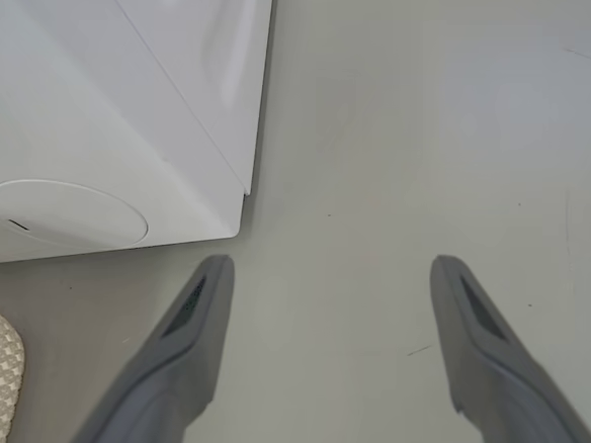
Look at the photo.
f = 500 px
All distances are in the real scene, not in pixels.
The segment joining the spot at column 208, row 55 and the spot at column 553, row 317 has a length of 29 cm.
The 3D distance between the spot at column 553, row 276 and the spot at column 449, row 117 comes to 15 cm.
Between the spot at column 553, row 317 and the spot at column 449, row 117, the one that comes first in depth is the spot at column 553, row 317.
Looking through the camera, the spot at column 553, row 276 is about 31 cm away.
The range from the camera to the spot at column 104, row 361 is 39 cm.
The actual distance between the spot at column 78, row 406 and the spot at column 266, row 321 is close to 16 cm.
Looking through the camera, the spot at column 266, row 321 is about 36 cm away.
